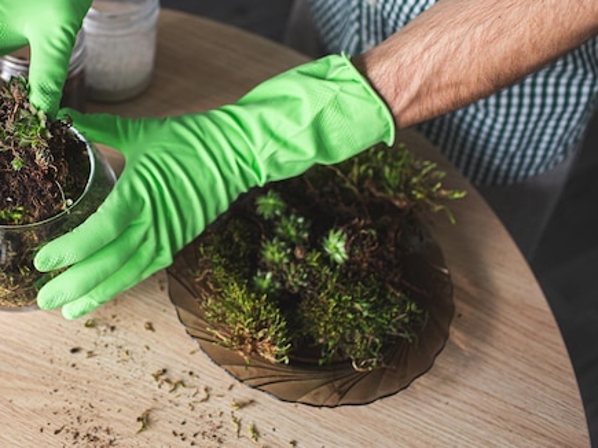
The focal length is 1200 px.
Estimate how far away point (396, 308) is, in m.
0.838
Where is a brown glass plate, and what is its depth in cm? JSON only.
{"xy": [336, 374], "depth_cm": 82.8}
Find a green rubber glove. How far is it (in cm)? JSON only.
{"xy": [205, 173], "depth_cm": 88.1}
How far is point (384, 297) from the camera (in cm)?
84.8
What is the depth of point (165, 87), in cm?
102.8
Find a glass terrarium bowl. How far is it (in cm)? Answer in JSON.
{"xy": [0, 245], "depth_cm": 78.5}
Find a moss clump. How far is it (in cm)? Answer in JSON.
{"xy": [320, 261], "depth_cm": 85.5}
